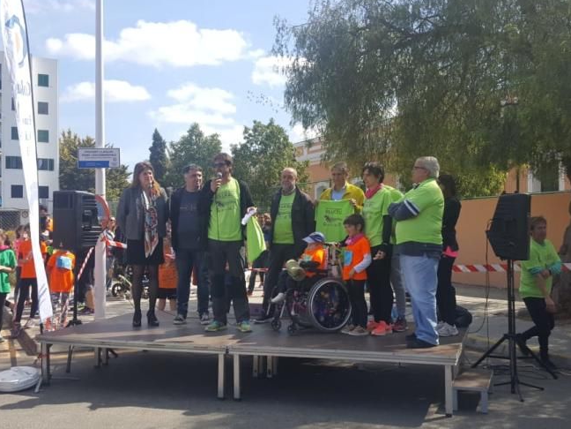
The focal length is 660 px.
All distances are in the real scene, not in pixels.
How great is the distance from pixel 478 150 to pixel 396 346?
500 cm

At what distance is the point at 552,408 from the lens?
245 inches

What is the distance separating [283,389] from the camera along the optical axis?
715 cm

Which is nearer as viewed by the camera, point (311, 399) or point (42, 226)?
point (311, 399)

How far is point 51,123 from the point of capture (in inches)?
2450

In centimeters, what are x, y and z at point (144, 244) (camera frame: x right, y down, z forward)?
(-166, 36, 789)

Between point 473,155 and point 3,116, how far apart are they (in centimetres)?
5936

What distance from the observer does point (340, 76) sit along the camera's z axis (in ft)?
36.5

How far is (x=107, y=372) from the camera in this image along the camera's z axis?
26.5 feet

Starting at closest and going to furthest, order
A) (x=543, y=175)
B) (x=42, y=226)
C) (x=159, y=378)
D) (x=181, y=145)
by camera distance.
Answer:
(x=159, y=378) → (x=543, y=175) → (x=42, y=226) → (x=181, y=145)

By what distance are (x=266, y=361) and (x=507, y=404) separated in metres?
2.87

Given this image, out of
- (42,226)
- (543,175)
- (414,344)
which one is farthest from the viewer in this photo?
(42,226)

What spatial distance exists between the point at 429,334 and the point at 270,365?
2293mm

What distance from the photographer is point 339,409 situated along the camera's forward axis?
6.32 m

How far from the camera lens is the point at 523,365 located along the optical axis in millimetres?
8090

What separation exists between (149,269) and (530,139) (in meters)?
5.64

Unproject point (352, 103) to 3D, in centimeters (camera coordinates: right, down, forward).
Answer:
(113, -188, 1122)

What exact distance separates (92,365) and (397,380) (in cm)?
386

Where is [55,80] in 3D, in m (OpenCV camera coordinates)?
(-21.73, -12.59, 63.43)

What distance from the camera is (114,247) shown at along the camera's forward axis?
13978mm

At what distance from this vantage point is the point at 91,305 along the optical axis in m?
12.7

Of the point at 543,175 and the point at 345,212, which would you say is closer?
the point at 345,212

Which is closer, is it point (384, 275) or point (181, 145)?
point (384, 275)
